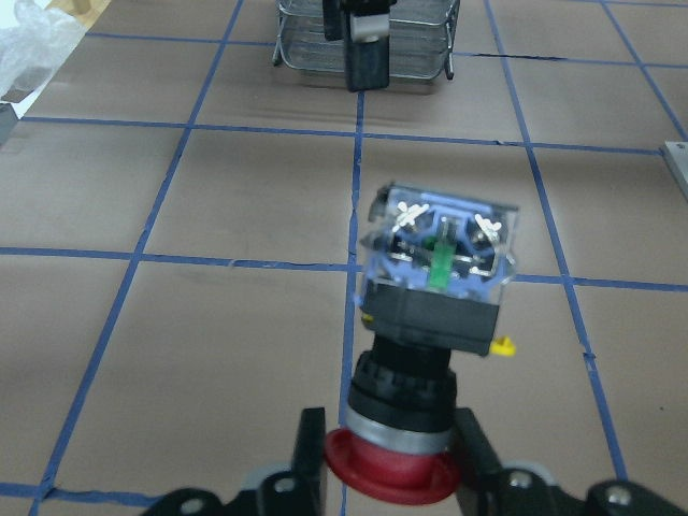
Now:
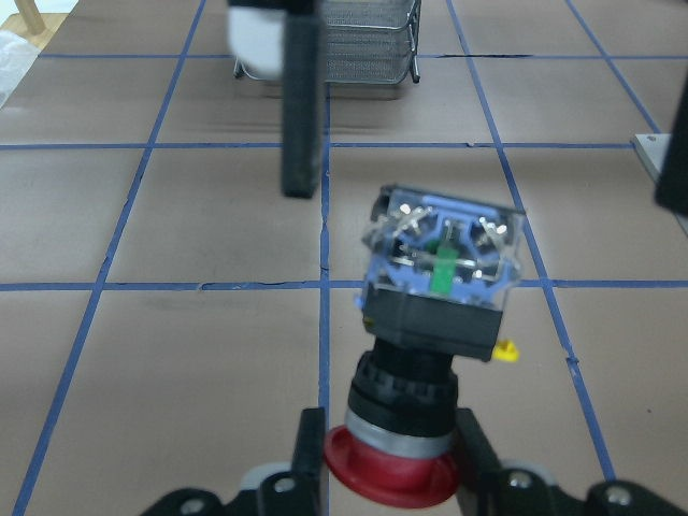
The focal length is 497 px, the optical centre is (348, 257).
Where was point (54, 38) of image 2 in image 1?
[100, 18]
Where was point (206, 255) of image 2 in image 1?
[239, 233]
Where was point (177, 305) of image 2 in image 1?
[210, 279]
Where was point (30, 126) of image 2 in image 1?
[76, 101]
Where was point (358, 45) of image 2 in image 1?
[395, 40]
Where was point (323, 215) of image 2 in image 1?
[352, 202]
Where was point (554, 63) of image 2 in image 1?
[587, 68]
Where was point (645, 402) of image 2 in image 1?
[659, 401]
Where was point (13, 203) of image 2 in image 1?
[58, 173]
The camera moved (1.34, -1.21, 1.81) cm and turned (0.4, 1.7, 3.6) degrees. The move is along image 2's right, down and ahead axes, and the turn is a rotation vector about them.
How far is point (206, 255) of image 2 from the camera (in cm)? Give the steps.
Match in image 1: (239, 233)
Lens distortion: small
With the camera's turn undone = (239, 233) rotated by (-0.4, -1.7, -3.6) degrees = (222, 244)
Parallax in x = 222 - 206 = 16 px
Pixels from centre = 222 - 348 = -126 px
Depth = (focal length · move right - pixels from centre · move ahead) / parallax = (497 · 1.34 - (-126) · 1.81) / 16 = (665.98 - (-228.06)) / 16 = 894.04 / 16 = 55.9 cm
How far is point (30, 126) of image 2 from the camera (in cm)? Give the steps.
Match in image 1: (76, 101)
Lens distortion: small
With the camera's turn undone = (76, 101) rotated by (-0.4, -1.7, -3.6) degrees = (48, 120)
Parallax in x = 48 - 30 = 18 px
Pixels from centre = 48 - 348 = -300 px
Depth = (focal length · move right - pixels from centre · move ahead) / parallax = (497 · 1.34 - (-300) · 1.81) / 18 = (665.98 - (-543)) / 18 = 1208.98 / 18 = 67.2 cm
